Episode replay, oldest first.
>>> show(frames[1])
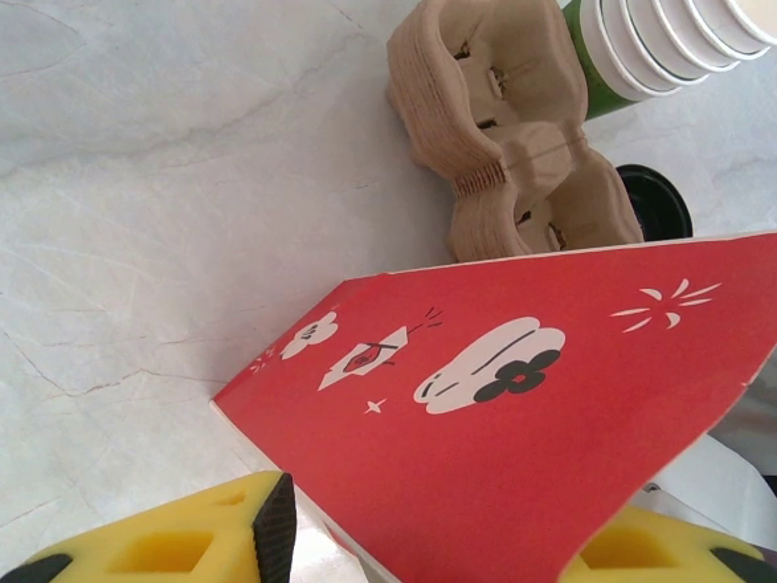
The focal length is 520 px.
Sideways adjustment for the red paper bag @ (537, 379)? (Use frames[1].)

Roughly 31 mm to the right.

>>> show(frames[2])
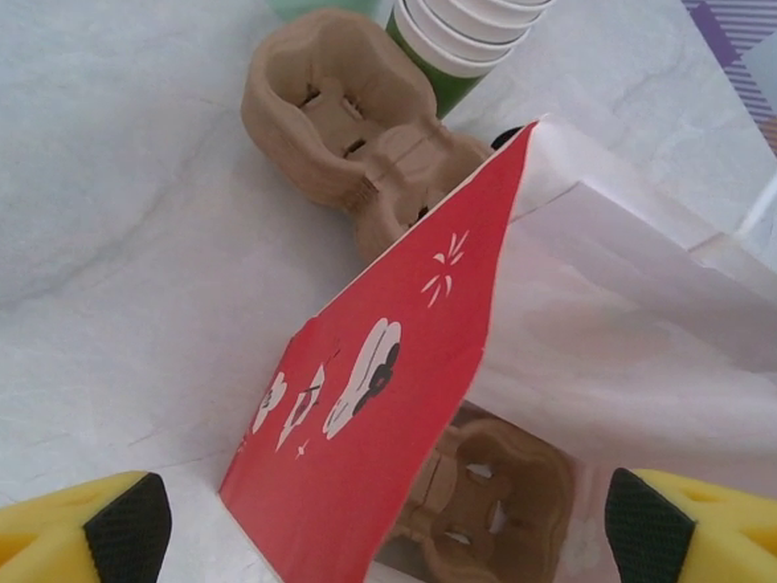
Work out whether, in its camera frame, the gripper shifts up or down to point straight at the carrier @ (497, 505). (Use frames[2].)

Go down to aim at the carrier @ (497, 505).

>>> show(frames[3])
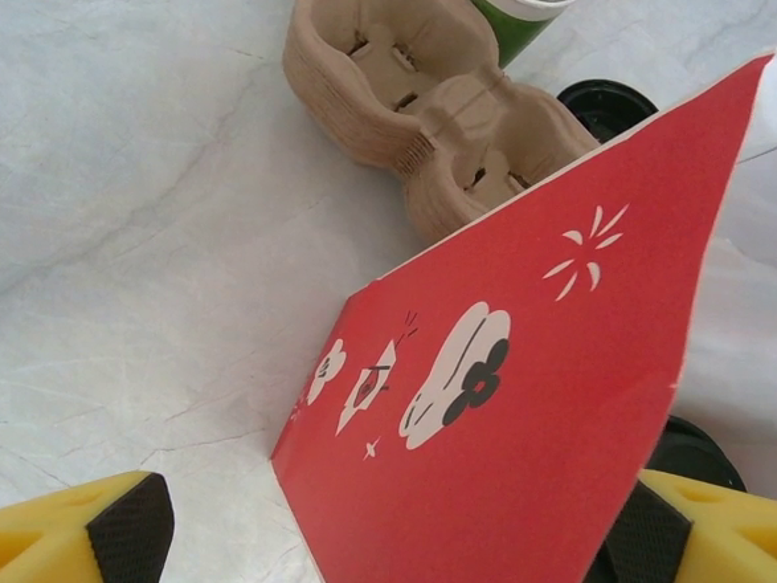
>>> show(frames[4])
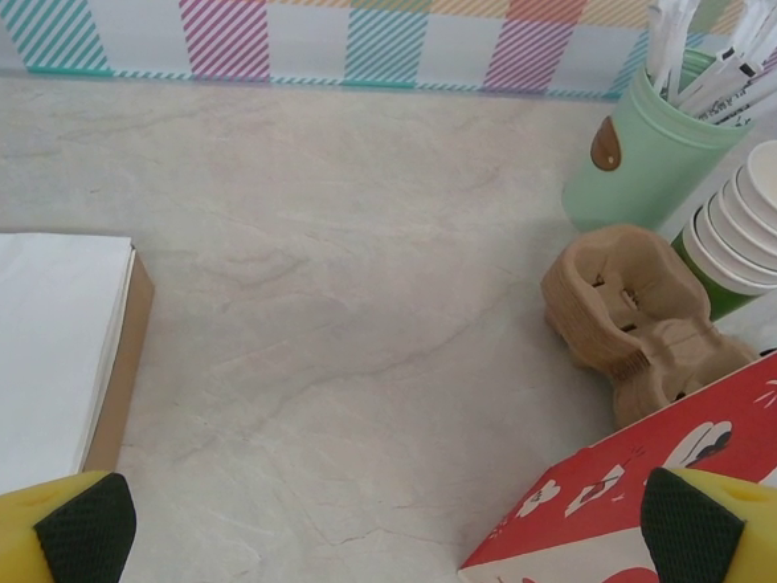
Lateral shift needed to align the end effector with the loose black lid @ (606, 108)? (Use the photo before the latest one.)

My estimate is 160 mm to the right.

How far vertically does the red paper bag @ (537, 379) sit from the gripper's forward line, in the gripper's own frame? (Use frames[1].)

Should be 11 mm up.

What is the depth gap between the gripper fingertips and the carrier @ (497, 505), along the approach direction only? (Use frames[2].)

Approx. 198 mm.

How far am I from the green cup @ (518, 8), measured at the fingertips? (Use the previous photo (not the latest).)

Distance is 292 mm.

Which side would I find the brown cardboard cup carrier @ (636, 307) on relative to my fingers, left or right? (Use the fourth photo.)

Right!

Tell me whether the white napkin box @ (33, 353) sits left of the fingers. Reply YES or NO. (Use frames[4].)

YES

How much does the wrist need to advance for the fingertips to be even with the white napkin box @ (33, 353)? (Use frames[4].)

The white napkin box @ (33, 353): 215 mm.

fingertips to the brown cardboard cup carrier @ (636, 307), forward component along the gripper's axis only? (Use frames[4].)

It's 319 mm.

